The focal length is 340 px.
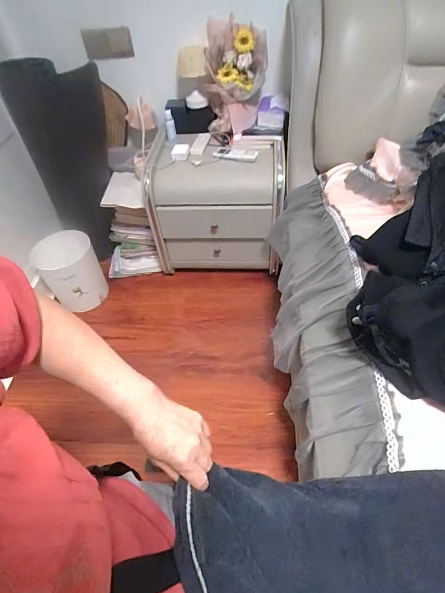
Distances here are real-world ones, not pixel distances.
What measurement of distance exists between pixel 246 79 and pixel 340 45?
315mm

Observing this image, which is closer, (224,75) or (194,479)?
(194,479)

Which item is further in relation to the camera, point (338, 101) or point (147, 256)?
point (147, 256)

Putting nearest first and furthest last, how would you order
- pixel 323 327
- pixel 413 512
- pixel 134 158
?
pixel 413 512
pixel 323 327
pixel 134 158

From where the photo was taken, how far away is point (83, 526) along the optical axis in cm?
23.2

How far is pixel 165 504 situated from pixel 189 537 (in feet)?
0.217

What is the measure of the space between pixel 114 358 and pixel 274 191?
0.864 metres

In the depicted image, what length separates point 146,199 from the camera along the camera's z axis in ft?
3.918

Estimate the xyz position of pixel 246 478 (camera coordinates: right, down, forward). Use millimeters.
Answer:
(34, 265, 499)

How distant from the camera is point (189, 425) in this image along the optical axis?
43.4 cm

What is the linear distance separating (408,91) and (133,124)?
93.1cm

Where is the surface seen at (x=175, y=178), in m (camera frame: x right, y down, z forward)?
(-0.157, -0.395, 1.148)

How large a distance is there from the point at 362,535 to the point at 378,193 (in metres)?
0.816

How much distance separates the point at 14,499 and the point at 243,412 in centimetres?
90.6

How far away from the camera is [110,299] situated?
4.587 feet

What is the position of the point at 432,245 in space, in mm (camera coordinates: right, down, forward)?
(398, -97, 653)

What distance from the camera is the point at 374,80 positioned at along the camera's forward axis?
36.39 inches

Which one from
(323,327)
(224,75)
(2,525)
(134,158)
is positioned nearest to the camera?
(2,525)

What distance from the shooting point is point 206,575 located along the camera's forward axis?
0.376 m

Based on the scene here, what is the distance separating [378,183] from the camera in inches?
37.53

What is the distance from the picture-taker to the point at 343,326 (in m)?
0.749

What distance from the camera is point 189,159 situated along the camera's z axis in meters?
1.182
